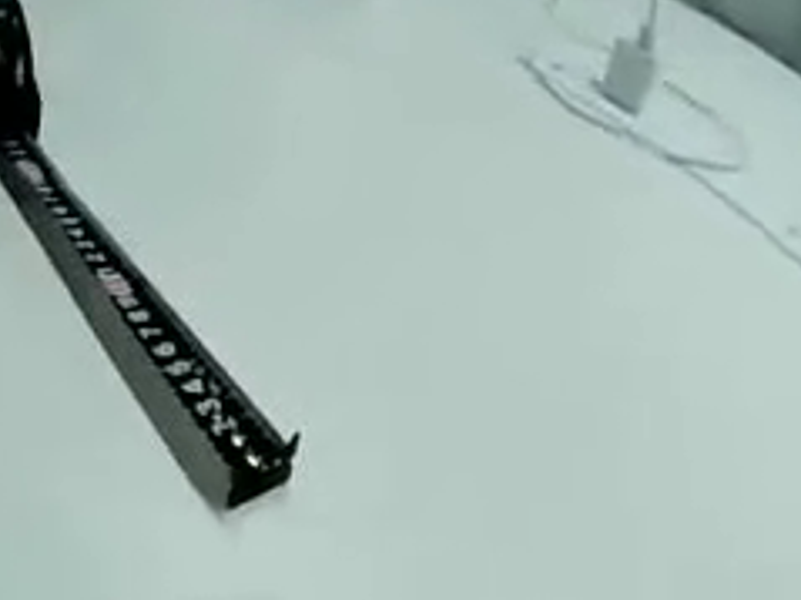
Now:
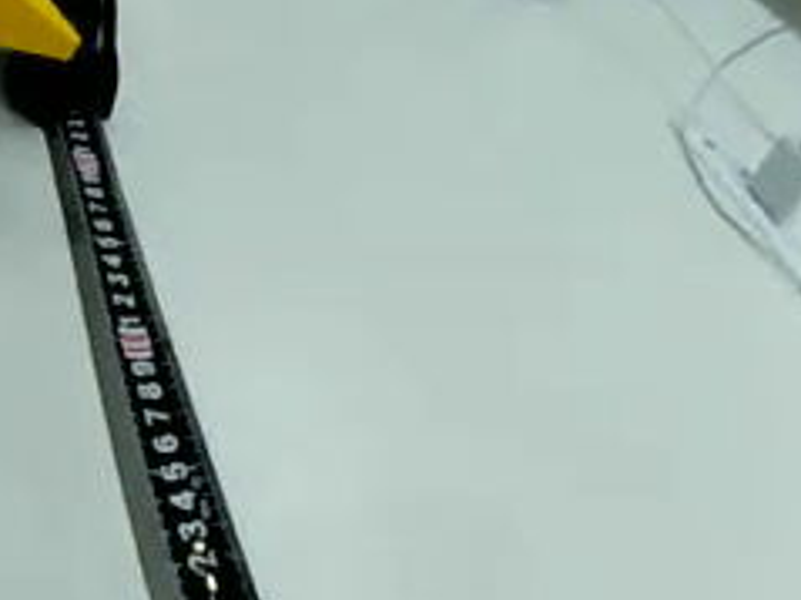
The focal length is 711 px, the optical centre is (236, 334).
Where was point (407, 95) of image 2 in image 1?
[285, 76]
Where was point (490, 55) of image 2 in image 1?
[347, 34]
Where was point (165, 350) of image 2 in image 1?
[143, 285]
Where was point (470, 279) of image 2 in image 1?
[378, 196]
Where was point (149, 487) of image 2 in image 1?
[161, 387]
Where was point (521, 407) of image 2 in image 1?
[450, 278]
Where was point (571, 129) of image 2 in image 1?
[431, 76]
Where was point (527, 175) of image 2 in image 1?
[403, 116]
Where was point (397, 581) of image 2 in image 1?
[393, 421]
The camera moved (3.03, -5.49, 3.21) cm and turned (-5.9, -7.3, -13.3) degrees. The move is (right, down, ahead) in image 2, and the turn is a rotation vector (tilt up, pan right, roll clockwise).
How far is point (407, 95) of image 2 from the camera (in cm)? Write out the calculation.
Match in image 1: (285, 76)
Lens distortion: too large to triangulate
Depth ≈ 36.0 cm
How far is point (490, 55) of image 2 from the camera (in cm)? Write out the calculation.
Match in image 1: (347, 34)
Lens distortion: too large to triangulate
Depth ≈ 40.1 cm
